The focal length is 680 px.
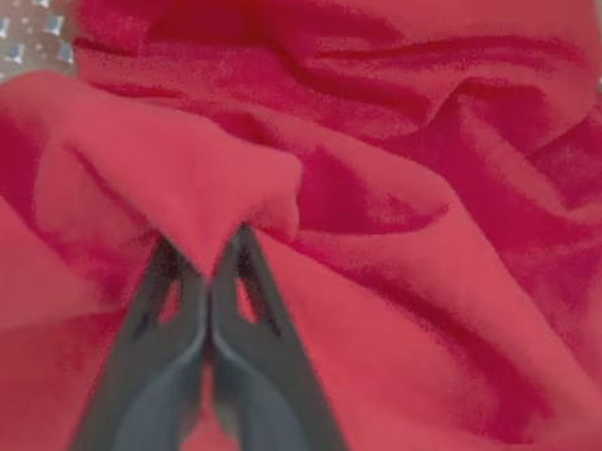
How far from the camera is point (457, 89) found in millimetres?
169

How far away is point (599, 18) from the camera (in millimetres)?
184

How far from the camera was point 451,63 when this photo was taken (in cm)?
16.6

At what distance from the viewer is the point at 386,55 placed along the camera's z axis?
0.161 m

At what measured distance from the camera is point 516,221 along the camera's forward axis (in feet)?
0.560

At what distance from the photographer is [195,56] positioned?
6.15 inches

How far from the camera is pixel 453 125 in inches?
6.73
